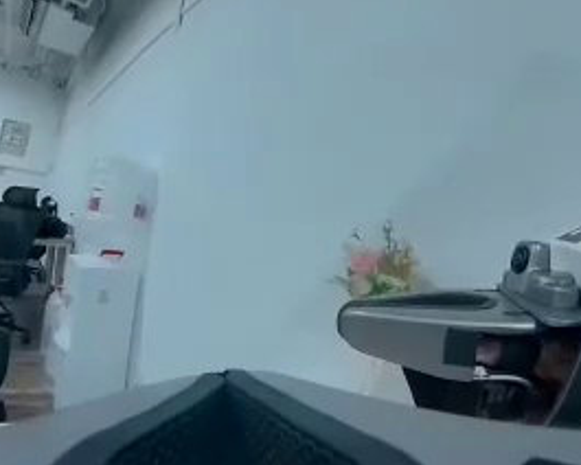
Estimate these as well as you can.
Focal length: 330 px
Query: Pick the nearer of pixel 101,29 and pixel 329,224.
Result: Pixel 329,224
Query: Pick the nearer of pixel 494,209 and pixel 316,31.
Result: Pixel 494,209
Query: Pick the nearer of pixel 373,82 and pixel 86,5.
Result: Pixel 373,82
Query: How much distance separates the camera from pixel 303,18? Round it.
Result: 82 cm
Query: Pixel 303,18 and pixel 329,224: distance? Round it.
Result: 57 cm
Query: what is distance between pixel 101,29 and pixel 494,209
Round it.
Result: 338 cm
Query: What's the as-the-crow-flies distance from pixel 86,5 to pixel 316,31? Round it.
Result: 216 cm
